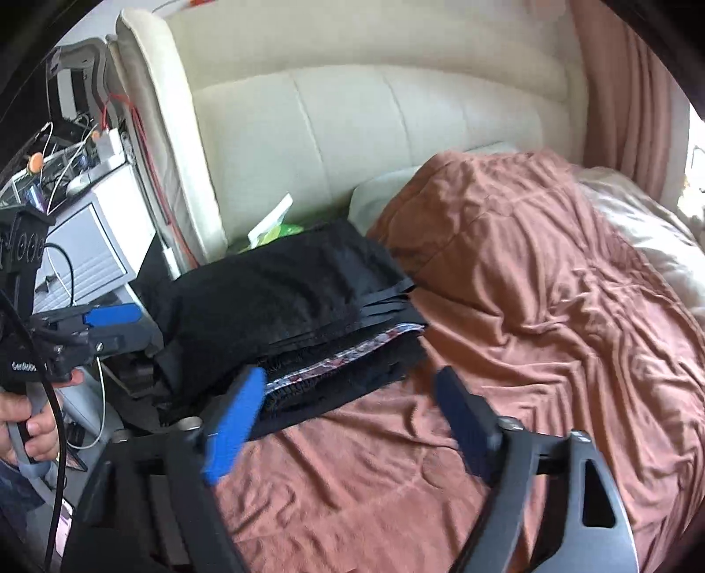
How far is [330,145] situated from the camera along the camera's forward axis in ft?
1.740

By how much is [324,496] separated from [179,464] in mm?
270

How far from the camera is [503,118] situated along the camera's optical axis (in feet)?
2.353

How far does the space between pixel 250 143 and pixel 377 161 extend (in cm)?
29.1

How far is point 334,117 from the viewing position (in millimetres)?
513

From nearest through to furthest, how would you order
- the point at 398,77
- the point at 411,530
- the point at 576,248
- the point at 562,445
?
the point at 562,445 → the point at 411,530 → the point at 576,248 → the point at 398,77

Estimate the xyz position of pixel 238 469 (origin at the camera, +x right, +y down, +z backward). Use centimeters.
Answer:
(-13.7, 20.5, -27.1)

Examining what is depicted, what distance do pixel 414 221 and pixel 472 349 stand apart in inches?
8.21

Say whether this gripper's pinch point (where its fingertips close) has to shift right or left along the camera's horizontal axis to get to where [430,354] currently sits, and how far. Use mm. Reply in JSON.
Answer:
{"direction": "right", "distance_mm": 106}

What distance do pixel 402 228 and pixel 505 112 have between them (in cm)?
78.2

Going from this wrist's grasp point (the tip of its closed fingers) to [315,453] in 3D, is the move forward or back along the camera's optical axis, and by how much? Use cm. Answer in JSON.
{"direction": "forward", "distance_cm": 16.4}

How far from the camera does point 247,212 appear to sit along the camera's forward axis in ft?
1.691

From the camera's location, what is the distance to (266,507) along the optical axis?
0.238 metres

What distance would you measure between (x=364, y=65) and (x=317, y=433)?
2.433 ft

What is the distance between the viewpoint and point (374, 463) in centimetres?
28.6

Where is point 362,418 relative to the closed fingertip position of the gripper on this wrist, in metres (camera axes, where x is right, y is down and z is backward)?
(0.013, 0.112, -0.197)

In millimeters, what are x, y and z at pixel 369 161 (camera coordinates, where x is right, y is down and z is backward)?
(40, -316, -583)

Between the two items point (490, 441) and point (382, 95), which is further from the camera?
point (382, 95)

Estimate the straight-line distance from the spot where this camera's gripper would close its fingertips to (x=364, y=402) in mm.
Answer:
234

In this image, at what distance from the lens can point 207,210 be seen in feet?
1.562

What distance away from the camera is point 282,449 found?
297 mm

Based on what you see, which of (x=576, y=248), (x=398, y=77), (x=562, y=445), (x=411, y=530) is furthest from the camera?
(x=398, y=77)

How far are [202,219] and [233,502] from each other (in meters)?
0.490

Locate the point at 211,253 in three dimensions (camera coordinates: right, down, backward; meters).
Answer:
(-0.295, -0.097, -0.529)

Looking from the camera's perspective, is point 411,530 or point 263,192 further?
point 263,192

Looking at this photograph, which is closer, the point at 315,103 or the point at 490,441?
the point at 490,441

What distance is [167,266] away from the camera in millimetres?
514
